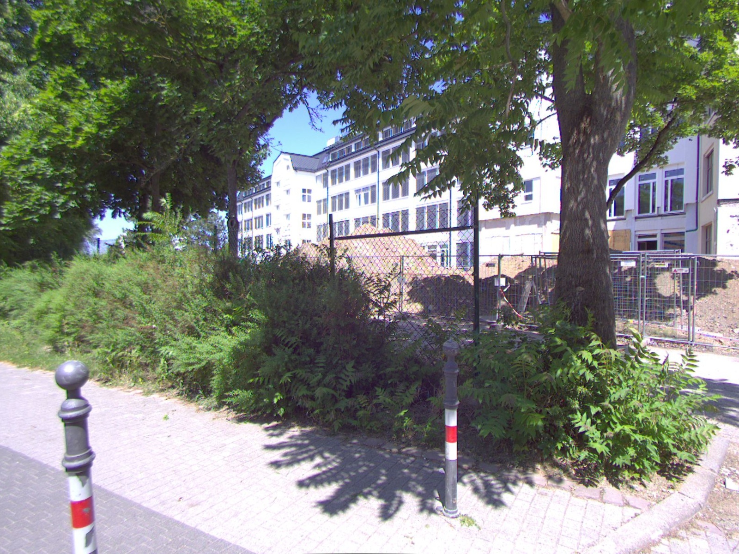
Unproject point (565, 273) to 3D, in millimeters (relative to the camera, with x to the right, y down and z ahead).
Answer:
(1814, -34, 4247)

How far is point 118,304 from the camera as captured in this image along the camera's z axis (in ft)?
21.1

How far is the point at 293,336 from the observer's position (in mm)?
4634

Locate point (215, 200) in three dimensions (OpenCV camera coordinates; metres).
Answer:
(-6.23, -2.96, 18.21)

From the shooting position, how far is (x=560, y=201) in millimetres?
4379

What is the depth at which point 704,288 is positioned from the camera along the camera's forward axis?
13.8 metres

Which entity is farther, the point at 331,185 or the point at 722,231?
the point at 331,185

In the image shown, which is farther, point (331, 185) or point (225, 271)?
point (331, 185)

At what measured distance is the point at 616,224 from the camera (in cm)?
3404

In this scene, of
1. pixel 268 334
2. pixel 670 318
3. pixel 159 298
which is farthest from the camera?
pixel 670 318

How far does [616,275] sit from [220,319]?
13.9 metres

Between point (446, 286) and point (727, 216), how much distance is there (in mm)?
18279

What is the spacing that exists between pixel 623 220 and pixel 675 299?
25.1 meters

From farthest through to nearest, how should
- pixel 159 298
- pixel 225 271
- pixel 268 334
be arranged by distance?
pixel 159 298, pixel 225 271, pixel 268 334

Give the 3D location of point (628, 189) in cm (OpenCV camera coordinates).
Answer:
(1866, -608, 3310)

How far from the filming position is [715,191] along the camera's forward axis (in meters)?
24.4

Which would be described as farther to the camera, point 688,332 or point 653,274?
point 653,274

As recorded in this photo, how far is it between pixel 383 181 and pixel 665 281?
45.4ft

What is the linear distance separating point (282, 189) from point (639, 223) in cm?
5416

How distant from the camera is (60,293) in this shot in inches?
299

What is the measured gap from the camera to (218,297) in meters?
6.07

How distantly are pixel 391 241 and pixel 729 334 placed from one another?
55.5ft

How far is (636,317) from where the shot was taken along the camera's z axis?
11699 mm
